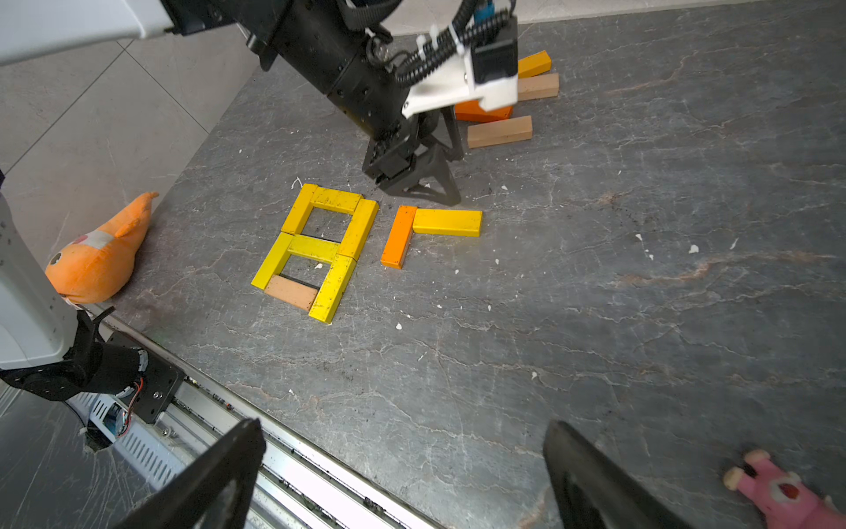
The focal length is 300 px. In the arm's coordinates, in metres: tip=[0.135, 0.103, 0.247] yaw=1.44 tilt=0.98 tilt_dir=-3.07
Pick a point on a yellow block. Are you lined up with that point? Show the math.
Yellow block: pixel (327, 300)
Spot straight below the gripper: (475, 433)
Offset right in the picture ≈ -0.180 m
Offset up in the picture ≈ 0.146 m
Picture right, in the arm's axes = (cos(yaw), sin(yaw)) = (cos(1.44), sin(1.44)) = (0.130, 0.991)
Picture up, in the arm's axes = (-sin(yaw), cos(yaw)) = (-0.991, 0.130)
Move = offset right × picture right + offset up × picture up = -0.180 × (0.130, 0.991) + 0.146 × (-0.991, 0.130) = (-0.168, -0.159) m
Goal = tip + move = (0.135, 0.103) + (-0.168, -0.159) = (-0.033, -0.056) m
Distance to move = √((-0.168)² + (-0.159)²) = 0.231 m
Lined up (within 0.02 m)? 0.231 ≥ 0.02, so no
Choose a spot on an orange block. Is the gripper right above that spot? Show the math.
Orange block: pixel (403, 221)
Spot straight below the gripper: (475, 433)
Offset right in the picture ≈ -0.073 m
Offset up in the picture ≈ 0.244 m
Picture right, in the arm's axes = (cos(yaw), sin(yaw)) = (cos(1.44), sin(1.44)) = (0.130, 0.991)
Picture up, in the arm's axes = (-sin(yaw), cos(yaw)) = (-0.991, 0.130)
Move = offset right × picture right + offset up × picture up = -0.073 × (0.130, 0.991) + 0.244 × (-0.991, 0.130) = (-0.251, -0.041) m
Goal = tip + move = (0.135, 0.103) + (-0.251, -0.041) = (-0.116, 0.062) m
Distance to move = √((-0.251)² + (-0.041)²) = 0.254 m
Lined up (within 0.02 m)? 0.254 ≥ 0.02, so no
